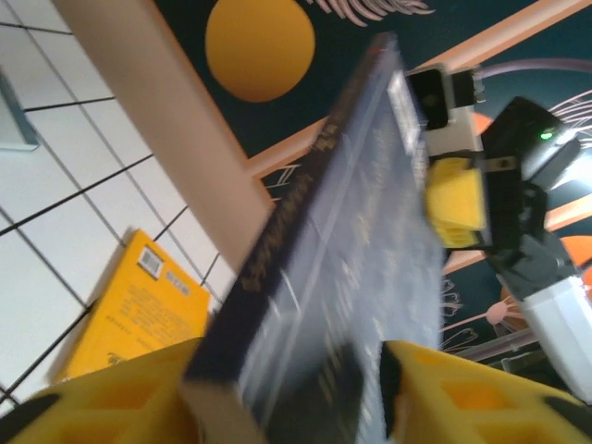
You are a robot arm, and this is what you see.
<question>depth from camera for the blue book at pixel 362,231
Report lengths in meters.</question>
<answer>0.108 m</answer>
<question>What's the extra depth of the spot at 96,48 beyond the spot at 77,96? Report lengths in meters.</question>
<answer>0.118 m</answer>
<question>What's the distance from my viewpoint to the spot at 572,389? Report lengths in meters.</question>
<answer>0.404 m</answer>
<question>Quick one: depth of the spot at 446,232? Report lengths in meters.</question>
<answer>0.210 m</answer>
<question>From where this photo was taken, how far away is the spot at 191,430? Report lengths in meters.</question>
<answer>0.072 m</answer>
<question>Camera distance of the spot at 282,237? Report lengths in meters.</question>
<answer>0.077 m</answer>
<question>Now find how far the spot at 77,96 is from the blue book at pixel 362,231. Report lengths in meters.</question>
<answer>0.511 m</answer>
<question>How far is the spot at 143,376 from me, looking through this camera? Report lengths in meters.</question>
<answer>0.071 m</answer>
